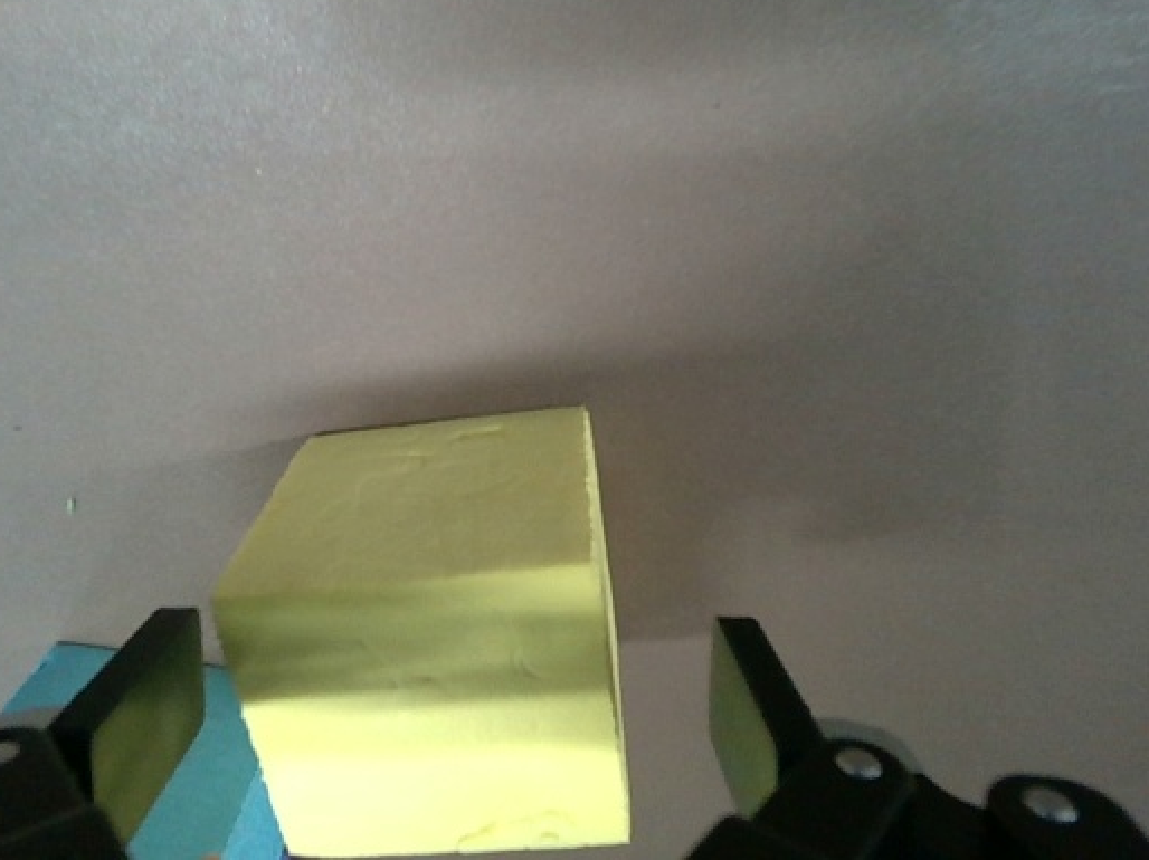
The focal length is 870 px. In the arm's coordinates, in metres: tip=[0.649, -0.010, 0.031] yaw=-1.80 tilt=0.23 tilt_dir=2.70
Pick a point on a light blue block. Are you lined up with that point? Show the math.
Light blue block: at (206, 785)
Spot straight below the gripper: (457, 660)
Error right in the picture ≈ -0.057 m
Error up in the picture ≈ -0.040 m
Picture right, in the arm's axes = (cos(yaw), sin(yaw)) = (cos(-1.80), sin(-1.80)) = (-0.227, -0.974)
Picture up, in the arm's axes = (-sin(yaw), cos(yaw)) = (0.974, -0.227)
Move = error right * picture right + error up * picture up = -0.057 * (-0.227, -0.974) + (-0.040) * (0.974, -0.227) = (-0.026, 0.065) m
New position = tip + move = (0.649, -0.010) + (-0.026, 0.065) = (0.623, 0.055) m
Distance to move = sqrt((-0.026)^2 + 0.065^2) = 0.070 m
Lined up (within 0.02 m)? 0.070 >= 0.02, so no
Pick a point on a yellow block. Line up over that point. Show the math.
Yellow block: at (441, 682)
Spot straight below the gripper: (457, 660)
Error right in the picture ≈ 0.000 m
Error up in the picture ≈ 0.012 m (measured in the arm's xy plane; from this camera angle, the point appears below the landing spot)
Picture right, in the arm's axes = (cos(yaw), sin(yaw)) = (cos(-1.80), sin(-1.80)) = (-0.227, -0.974)
Picture up, in the arm's axes = (-sin(yaw), cos(yaw)) = (0.974, -0.227)
Move = error right * picture right + error up * picture up = 0.000 * (-0.227, -0.974) + 0.012 * (0.974, -0.227) = (0.012, -0.003) m
New position = tip + move = (0.649, -0.010) + (0.012, -0.003) = (0.661, -0.013) m
Distance to move = sqrt(0.012^2 + (-0.003)^2) = 0.012 m
Lined up before moving (within 0.02 m)? 0.012 < 0.02, so yes
